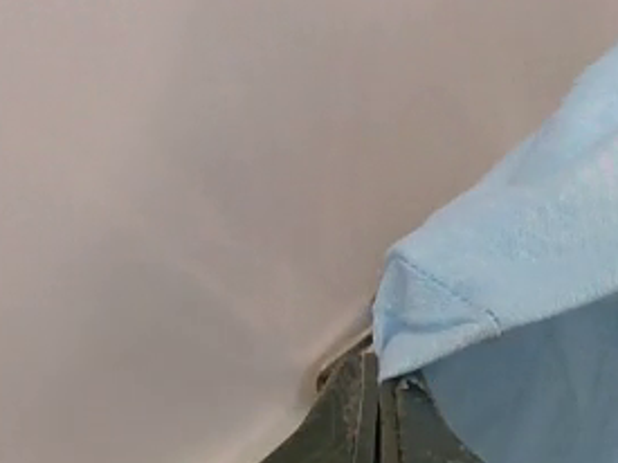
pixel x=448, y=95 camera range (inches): 31
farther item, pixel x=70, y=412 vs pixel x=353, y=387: pixel x=70, y=412
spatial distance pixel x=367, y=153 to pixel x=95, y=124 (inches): 10
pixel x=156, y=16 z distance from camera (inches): 23
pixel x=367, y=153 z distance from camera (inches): 30
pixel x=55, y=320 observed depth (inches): 25
